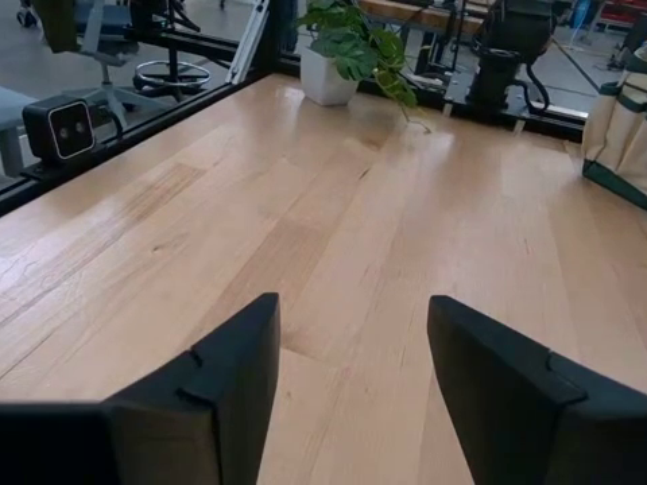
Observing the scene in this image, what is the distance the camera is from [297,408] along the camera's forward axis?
224 millimetres

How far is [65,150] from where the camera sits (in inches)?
14.54

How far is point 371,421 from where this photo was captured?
8.81 inches

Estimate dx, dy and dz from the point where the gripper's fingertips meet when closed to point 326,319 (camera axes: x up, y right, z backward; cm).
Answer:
(-3.1, -0.8, -16.8)

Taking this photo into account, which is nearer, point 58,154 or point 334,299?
point 334,299

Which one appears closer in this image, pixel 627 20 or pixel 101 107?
pixel 101 107

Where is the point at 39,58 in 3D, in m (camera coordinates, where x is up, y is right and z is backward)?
(1.323, -2.040, -3.084)

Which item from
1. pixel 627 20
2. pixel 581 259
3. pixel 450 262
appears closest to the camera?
pixel 450 262

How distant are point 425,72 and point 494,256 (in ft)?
1.705

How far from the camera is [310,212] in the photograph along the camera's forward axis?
0.383 m

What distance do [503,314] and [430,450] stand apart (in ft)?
0.415

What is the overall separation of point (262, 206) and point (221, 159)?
9.6 centimetres

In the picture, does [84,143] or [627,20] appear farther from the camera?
[627,20]

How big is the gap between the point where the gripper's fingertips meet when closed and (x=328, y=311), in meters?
0.178

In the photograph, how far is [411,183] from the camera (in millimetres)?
453

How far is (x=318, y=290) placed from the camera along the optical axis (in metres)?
0.300

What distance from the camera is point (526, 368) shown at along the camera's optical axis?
68 mm

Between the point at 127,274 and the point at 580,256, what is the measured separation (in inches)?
14.42

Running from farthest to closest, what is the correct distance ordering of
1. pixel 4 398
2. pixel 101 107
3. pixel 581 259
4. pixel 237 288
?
1. pixel 101 107
2. pixel 581 259
3. pixel 237 288
4. pixel 4 398

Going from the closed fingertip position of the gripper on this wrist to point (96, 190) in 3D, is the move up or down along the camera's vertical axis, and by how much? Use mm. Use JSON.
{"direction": "up", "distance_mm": 62}

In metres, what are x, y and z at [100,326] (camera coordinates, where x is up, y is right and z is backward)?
(-0.049, -0.129, -0.250)

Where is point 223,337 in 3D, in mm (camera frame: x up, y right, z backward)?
(-17, -18, -80)

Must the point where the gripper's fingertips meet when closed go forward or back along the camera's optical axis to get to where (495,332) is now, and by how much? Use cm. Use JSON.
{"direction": "back", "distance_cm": 2.7}

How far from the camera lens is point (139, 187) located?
0.378 metres

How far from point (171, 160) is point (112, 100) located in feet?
7.618

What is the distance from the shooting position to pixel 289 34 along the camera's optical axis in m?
0.712

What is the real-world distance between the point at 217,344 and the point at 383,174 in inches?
15.90
